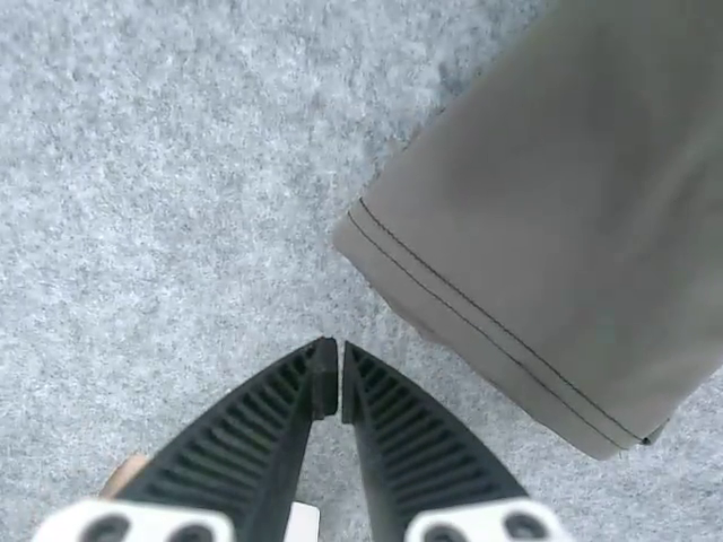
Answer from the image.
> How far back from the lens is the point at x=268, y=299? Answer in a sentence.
Seen from the camera, the point at x=268, y=299 lies at a depth of 234 millimeters.
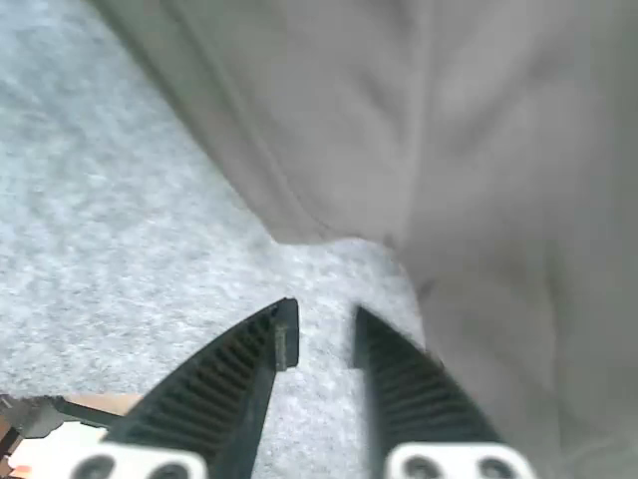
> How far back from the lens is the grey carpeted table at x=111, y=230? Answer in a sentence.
Seen from the camera, the grey carpeted table at x=111, y=230 lies at a depth of 166 millimeters.
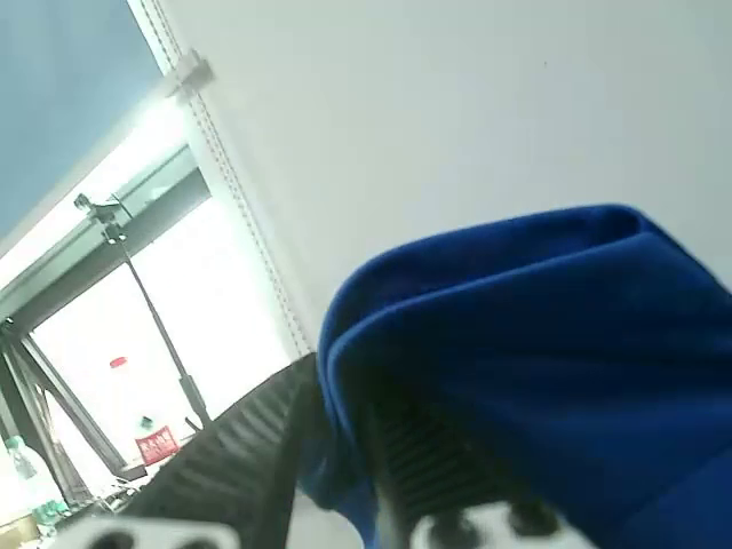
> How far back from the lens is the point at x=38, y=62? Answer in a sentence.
Seen from the camera, the point at x=38, y=62 lies at a depth of 1112 millimeters.
